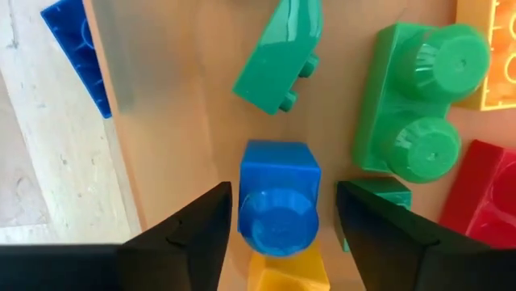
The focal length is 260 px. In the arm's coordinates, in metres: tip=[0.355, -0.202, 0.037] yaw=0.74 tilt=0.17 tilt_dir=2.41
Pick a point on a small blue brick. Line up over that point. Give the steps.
Small blue brick: pixel (280, 170)
Spot straight below the gripper: (284, 191)
Error right in the picture ≈ -0.002 m
Error up in the picture ≈ 0.014 m
Picture right, in the arm's axes = (cos(yaw), sin(yaw)) = (cos(0.74), sin(0.74)) = (0.738, 0.674)
Picture up, in the arm's axes = (-sin(yaw), cos(yaw)) = (-0.674, 0.738)
Move = error right * picture right + error up * picture up = -0.002 * (0.738, 0.674) + 0.014 * (-0.674, 0.738) = (-0.011, 0.009) m
New position = tip + move = (0.355, -0.202) + (-0.011, 0.009) = (0.344, -0.193) m
Distance to move = sqrt((-0.011)^2 + 0.009^2) = 0.014 m
Lined up before moving (within 0.02 m)? 0.014 < 0.02, so yes
